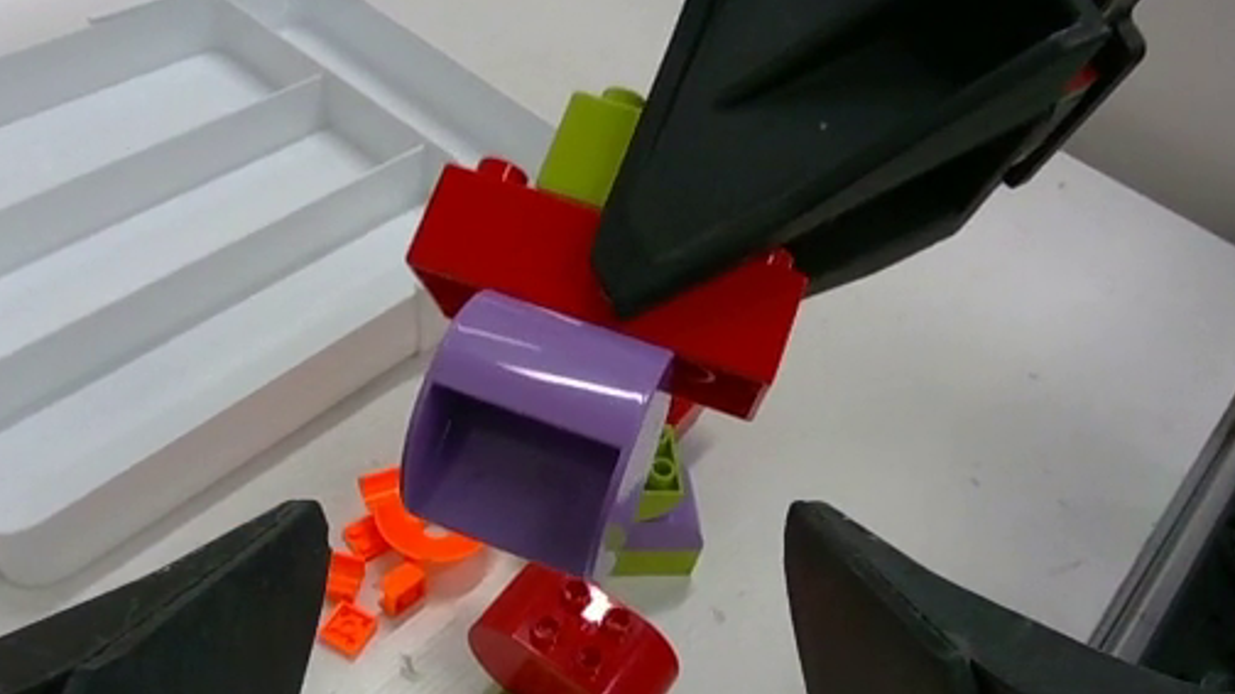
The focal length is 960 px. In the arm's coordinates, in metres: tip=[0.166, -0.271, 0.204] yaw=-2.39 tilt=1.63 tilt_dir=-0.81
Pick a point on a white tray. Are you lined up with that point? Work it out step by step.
White tray: pixel (113, 246)
Going straight down, the gripper lands at: (567, 522)
Error right in the image ~ -0.200 m
Error up in the image ~ 0.272 m
Image right, in the arm's axes = (cos(yaw), sin(yaw)) = (cos(-2.39), sin(-2.39)) = (-0.731, -0.683)
Image up, in the arm's axes = (-sin(yaw), cos(yaw)) = (0.683, -0.731)
Move = error right * image right + error up * image up = -0.200 * (-0.731, -0.683) + 0.272 * (0.683, -0.731) = (0.332, -0.062) m
New position = tip + move = (0.166, -0.271) + (0.332, -0.062) = (0.498, -0.333) m
Length of the move = sqrt(0.332**2 + (-0.062)**2) = 0.338 m
Lined up (within 0.02 m)? 0.338 >= 0.02, so no
